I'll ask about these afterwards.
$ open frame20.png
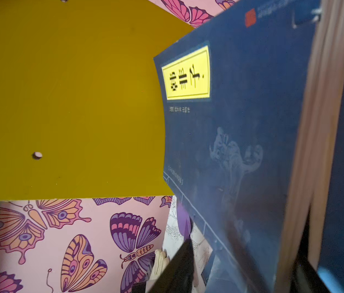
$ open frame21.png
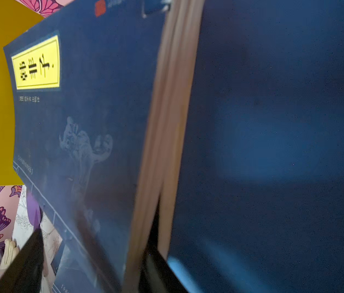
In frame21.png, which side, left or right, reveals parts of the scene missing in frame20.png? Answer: Right.
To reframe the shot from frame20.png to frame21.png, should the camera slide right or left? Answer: Right.
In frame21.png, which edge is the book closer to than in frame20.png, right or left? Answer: Left.
